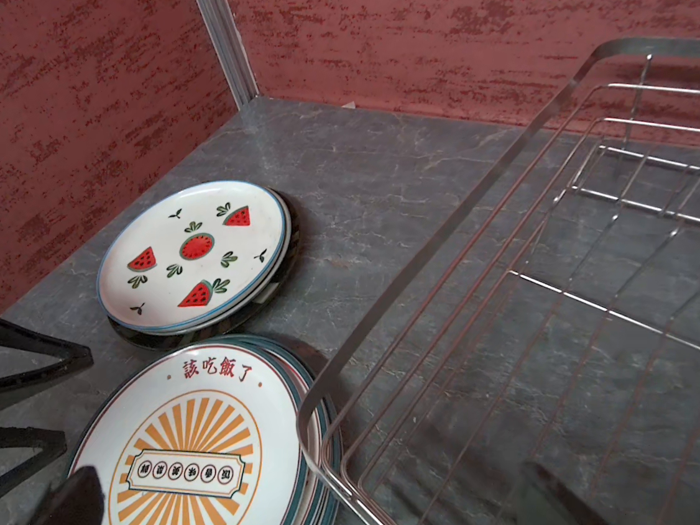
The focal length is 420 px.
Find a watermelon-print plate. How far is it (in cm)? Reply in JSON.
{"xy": [193, 255], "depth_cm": 45.5}
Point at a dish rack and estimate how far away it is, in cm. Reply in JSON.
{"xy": [641, 322], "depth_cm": 30.3}
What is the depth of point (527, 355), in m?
0.311
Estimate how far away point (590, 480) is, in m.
0.250
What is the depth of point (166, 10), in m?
0.652
